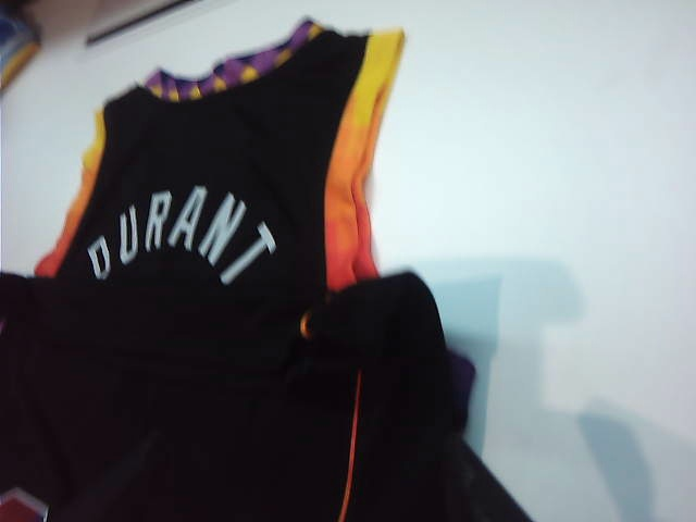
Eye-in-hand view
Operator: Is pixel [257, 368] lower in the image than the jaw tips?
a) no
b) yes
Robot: a) no
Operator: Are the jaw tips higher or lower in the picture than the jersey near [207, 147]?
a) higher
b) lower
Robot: b) lower
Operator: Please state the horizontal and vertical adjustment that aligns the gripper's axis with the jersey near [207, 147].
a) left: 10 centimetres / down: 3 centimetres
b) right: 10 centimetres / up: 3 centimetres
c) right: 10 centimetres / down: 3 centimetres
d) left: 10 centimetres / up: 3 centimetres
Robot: a) left: 10 centimetres / down: 3 centimetres
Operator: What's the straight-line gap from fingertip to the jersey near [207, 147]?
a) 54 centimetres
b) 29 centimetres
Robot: b) 29 centimetres
